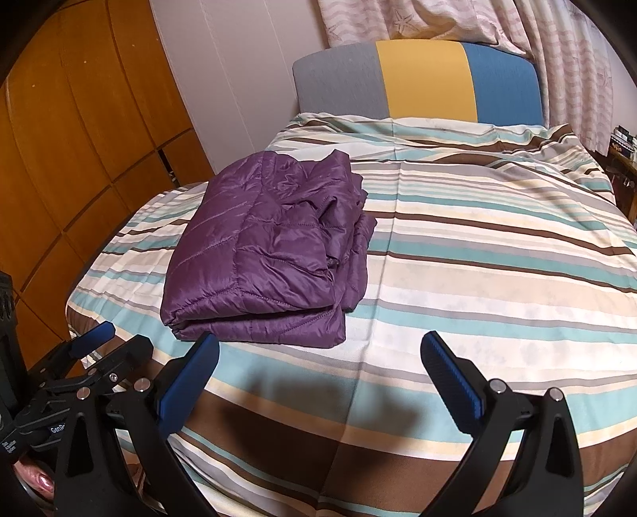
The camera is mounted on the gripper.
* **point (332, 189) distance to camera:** 255 mm
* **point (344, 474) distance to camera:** 139 mm
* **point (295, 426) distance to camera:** 177 mm
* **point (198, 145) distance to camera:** 1481 mm
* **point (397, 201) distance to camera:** 381 mm
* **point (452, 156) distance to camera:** 450 mm
